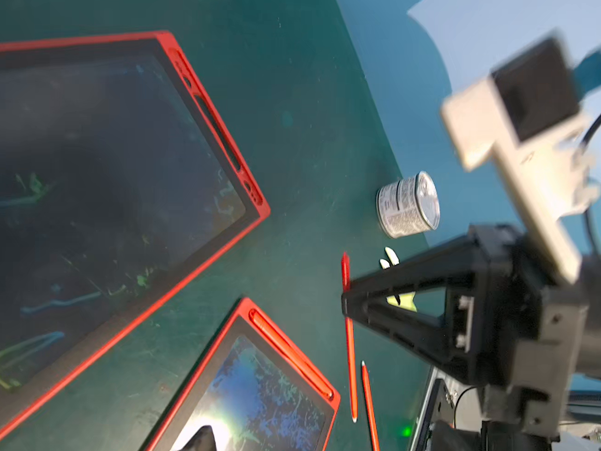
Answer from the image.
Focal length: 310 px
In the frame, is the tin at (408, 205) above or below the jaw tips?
above
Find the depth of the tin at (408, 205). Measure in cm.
39.4 cm
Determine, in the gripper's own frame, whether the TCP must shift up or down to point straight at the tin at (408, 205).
down
